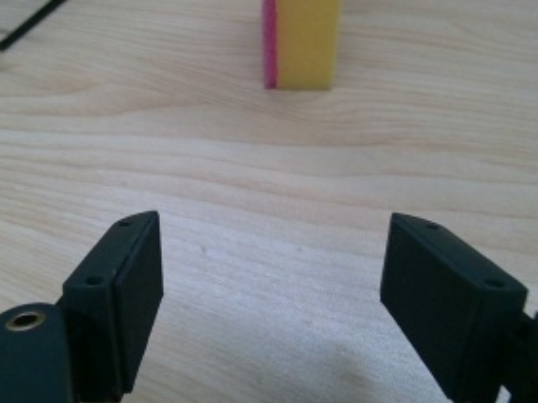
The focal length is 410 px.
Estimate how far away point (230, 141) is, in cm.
17.5
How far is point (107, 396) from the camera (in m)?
0.071
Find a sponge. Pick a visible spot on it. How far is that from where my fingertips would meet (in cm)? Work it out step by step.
Where the fingertips would meet: pixel (271, 252), depth ≈ 11.2 cm
Sponge: pixel (301, 44), depth ≈ 17.0 cm
Forward = object depth - fingertip depth = 17.0 - 11.2 = 5.8 cm
Right of the fingertips ≈ 1.7 cm
Down from the fingertips ≈ -8.2 cm
Total distance = sqrt(forward^2 + right^2 + down^2) = sqrt(5.8^2 + 1.7^2 + (-8.2)^2) = 10.2 cm
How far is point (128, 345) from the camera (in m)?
0.072
